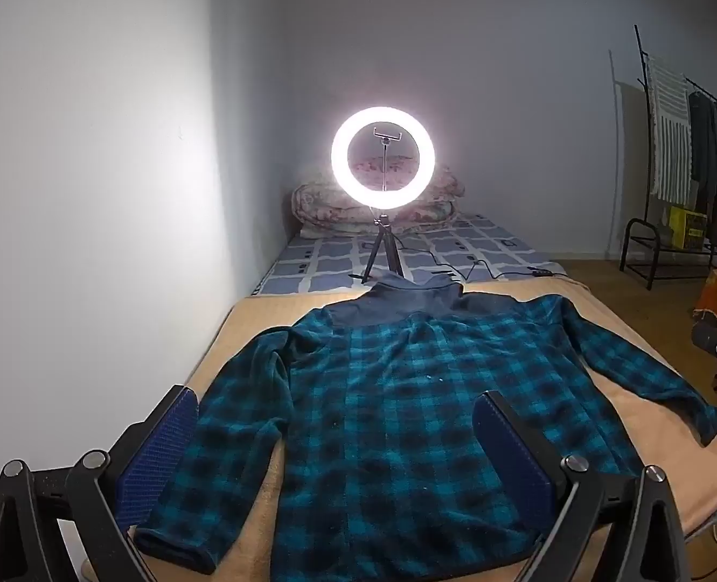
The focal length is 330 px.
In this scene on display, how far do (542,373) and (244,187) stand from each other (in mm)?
838

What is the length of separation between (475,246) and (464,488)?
1065 mm

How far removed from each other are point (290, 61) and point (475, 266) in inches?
55.35

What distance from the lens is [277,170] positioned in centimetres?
116.9

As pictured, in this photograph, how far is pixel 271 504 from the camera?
0.325 metres

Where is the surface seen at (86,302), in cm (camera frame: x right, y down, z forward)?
(-33.2, 1.2, 31.0)

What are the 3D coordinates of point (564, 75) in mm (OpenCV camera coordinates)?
(1396, -1415, 1534)

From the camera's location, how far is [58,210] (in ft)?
0.820

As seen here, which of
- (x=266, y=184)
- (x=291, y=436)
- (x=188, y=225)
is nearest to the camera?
(x=291, y=436)

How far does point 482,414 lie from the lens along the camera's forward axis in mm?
105

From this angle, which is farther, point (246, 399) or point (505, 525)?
point (246, 399)

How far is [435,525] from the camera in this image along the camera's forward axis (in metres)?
0.278

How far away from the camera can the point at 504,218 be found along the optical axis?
1924 millimetres

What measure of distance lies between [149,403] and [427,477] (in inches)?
16.60

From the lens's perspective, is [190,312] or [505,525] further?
[190,312]

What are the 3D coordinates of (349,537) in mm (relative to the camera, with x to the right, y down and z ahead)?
(-3, 251, 274)

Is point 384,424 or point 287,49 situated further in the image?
point 287,49

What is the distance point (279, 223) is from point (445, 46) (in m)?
1.418

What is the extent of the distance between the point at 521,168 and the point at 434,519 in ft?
6.696

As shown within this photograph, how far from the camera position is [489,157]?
1.763 m

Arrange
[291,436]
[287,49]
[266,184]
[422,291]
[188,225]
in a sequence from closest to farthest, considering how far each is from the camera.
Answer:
1. [291,436]
2. [188,225]
3. [422,291]
4. [266,184]
5. [287,49]

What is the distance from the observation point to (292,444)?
40.6 centimetres

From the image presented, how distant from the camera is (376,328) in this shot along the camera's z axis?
0.677m
